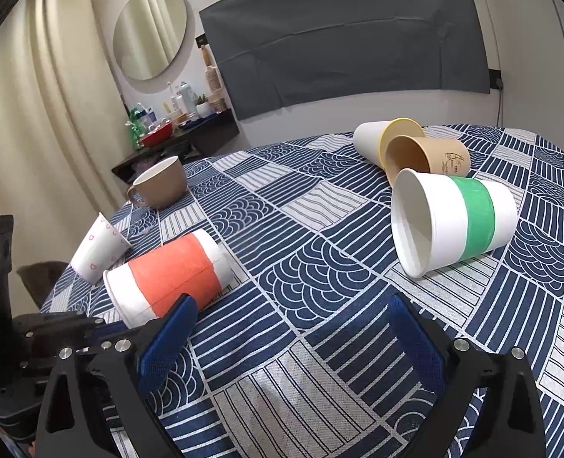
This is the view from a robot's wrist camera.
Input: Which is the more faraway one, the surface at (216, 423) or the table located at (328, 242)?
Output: The table located at (328, 242)
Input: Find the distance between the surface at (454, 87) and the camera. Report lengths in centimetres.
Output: Approximately 62.7 centimetres
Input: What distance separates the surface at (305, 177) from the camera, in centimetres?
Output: Approximately 32.8 centimetres
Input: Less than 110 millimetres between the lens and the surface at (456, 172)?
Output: No
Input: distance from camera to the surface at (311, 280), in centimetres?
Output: Approximately 18.1 centimetres
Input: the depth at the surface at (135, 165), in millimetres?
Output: Approximately 1051 millimetres
